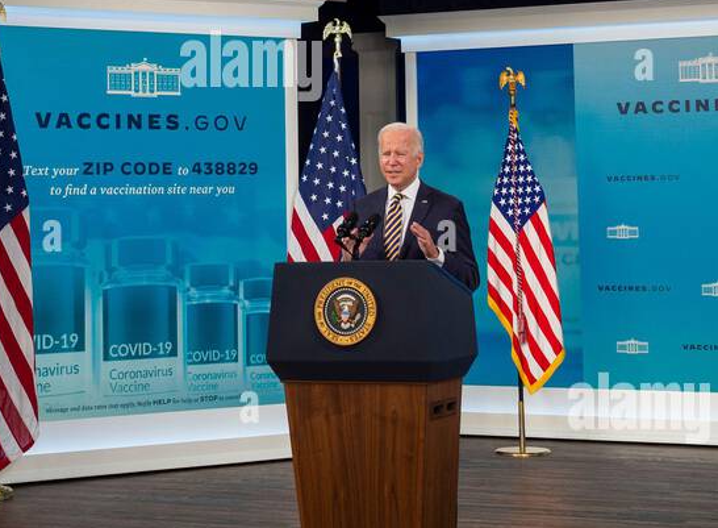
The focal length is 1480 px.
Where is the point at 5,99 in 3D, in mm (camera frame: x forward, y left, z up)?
(7567, 1837, 850)

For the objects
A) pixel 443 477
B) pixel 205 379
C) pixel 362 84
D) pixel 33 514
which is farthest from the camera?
pixel 362 84

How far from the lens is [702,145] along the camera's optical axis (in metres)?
9.43

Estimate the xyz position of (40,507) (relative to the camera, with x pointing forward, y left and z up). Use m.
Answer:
(7.39, 1.58, -1.21)

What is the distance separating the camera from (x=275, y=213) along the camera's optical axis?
894 centimetres

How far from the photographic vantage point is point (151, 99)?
27.7 feet

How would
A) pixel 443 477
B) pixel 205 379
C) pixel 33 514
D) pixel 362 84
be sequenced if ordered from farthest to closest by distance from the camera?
1. pixel 362 84
2. pixel 205 379
3. pixel 33 514
4. pixel 443 477

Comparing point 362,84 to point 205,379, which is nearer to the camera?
point 205,379

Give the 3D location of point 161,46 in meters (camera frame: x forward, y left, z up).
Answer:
(8.48, 1.15, 1.26)

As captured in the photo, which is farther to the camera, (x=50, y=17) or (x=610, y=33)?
(x=610, y=33)

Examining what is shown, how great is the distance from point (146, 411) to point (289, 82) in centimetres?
218

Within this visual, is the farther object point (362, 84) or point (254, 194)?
point (362, 84)

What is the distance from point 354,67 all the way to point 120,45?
2737 mm

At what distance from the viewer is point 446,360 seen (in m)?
4.97

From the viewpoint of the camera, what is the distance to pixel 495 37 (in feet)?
32.8

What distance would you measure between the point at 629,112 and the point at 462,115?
3.70 ft

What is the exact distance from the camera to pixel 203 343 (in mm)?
8636

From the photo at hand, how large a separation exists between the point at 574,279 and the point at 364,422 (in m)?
4.94

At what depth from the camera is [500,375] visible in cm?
990

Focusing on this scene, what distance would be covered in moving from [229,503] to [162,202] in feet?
6.15

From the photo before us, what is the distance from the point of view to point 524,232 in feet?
30.2

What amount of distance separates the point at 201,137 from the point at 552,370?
8.31ft

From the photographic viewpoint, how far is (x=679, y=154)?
9.49m
